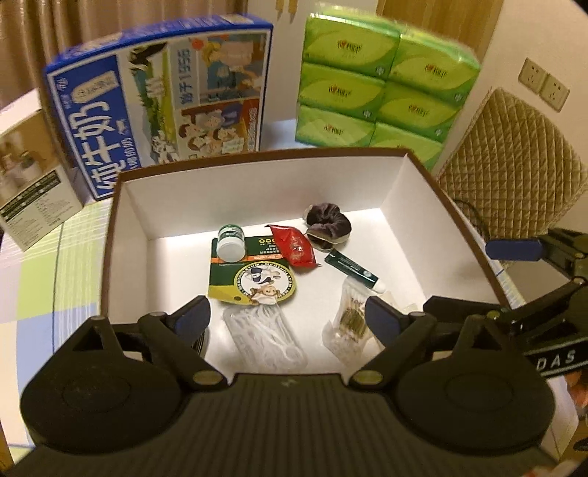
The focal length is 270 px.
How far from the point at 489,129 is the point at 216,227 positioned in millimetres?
823

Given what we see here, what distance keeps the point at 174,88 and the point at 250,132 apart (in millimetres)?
138

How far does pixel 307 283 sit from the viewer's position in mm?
316

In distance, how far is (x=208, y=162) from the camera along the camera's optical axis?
10.14 inches

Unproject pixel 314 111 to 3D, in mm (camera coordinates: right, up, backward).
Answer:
(42, 201, -420)

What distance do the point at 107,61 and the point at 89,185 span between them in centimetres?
18.7

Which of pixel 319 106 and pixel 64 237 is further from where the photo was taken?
pixel 319 106

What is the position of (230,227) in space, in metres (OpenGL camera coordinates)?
(-0.066, 0.007, -0.310)

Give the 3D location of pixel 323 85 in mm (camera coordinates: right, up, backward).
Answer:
(54, 228, -375)

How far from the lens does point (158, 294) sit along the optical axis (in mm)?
282

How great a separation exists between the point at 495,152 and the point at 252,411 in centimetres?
90.9

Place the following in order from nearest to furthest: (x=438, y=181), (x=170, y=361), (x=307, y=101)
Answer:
(x=170, y=361) < (x=307, y=101) < (x=438, y=181)

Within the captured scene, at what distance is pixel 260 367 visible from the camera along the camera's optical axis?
9.28 inches

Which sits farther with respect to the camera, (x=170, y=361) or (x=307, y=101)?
(x=307, y=101)

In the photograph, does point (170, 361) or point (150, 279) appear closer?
point (170, 361)

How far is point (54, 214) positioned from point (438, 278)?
531mm

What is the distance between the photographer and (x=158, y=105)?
28.5 cm

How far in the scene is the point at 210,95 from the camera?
308 millimetres

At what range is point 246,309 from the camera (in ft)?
0.85

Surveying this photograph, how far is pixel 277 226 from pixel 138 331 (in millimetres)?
243

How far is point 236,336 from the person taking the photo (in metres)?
0.24

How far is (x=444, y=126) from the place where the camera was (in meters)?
0.38

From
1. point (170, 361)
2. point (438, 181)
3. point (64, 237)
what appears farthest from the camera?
point (438, 181)
